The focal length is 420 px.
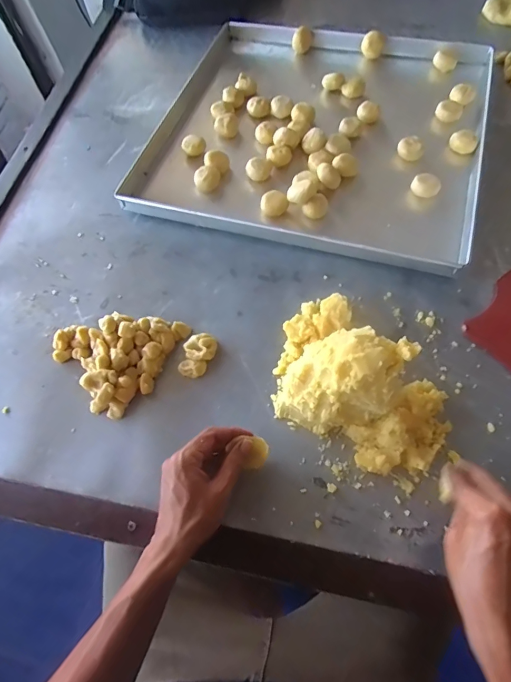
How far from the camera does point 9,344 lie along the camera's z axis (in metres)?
0.56

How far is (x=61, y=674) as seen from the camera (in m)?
0.35

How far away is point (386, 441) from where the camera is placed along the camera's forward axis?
17.72 inches

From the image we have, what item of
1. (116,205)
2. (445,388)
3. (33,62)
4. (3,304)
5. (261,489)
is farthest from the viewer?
(33,62)

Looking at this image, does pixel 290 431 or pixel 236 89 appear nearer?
pixel 290 431

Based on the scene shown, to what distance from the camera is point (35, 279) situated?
2.000ft

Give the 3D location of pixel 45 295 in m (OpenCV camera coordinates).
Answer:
(-0.297, -0.064, 0.592)

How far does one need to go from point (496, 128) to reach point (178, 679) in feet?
2.85

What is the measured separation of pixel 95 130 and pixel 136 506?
2.106ft

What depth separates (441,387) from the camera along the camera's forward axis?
0.50 m

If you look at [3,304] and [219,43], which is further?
[219,43]

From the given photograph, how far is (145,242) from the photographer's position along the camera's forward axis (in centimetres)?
62.3

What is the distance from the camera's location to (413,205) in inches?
24.64

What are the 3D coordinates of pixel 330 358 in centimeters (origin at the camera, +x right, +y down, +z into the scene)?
(7.6, 1.7, 42.3)

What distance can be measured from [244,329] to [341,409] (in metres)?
0.17

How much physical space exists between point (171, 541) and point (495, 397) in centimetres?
39.0

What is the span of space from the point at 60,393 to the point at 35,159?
45.0cm

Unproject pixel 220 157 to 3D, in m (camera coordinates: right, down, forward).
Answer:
(-0.055, -0.293, 0.670)

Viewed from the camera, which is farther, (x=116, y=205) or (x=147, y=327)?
(x=116, y=205)

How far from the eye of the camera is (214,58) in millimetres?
787

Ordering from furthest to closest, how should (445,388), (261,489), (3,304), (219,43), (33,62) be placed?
(33,62), (219,43), (3,304), (445,388), (261,489)

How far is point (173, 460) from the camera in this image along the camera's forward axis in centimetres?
40.9

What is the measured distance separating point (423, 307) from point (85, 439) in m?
0.45
